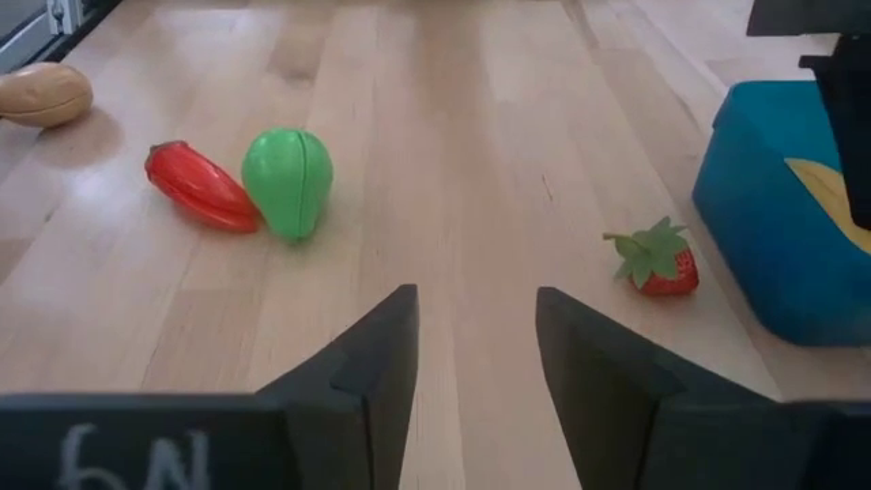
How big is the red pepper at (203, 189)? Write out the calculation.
True size ≈ 8.0 cm
Opposite edges: (151, 150), (255, 229)
Apparent size = √((255 - 151)² + (229 - 150)²) = 131 px
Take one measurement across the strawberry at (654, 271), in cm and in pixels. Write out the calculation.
True size ≈ 3.3 cm
Opposite edges: (643, 230), (661, 294)
Apparent size = √((661 - 643)² + (294 - 230)²) = 66 px
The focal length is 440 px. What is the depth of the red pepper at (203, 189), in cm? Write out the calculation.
Distance from the camera = focal length · true size / apparent size = 440 · 8.0 / 131 = 26.9 cm
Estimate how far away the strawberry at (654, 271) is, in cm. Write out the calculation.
Distance from the camera = focal length · true size / apparent size = 440 · 3.3 / 66 = 22.0 cm
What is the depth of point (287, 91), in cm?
35.4
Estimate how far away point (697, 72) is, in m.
0.369
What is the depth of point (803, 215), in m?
0.181
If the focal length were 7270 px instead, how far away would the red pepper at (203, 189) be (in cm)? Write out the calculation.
Distance from the camera = focal length · true size / apparent size = 7270 · 8.0 / 131 = 444.0 cm
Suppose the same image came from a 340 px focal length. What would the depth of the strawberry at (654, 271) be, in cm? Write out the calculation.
Distance from the camera = focal length · true size / apparent size = 340 · 3.3 / 66 = 17.0 cm
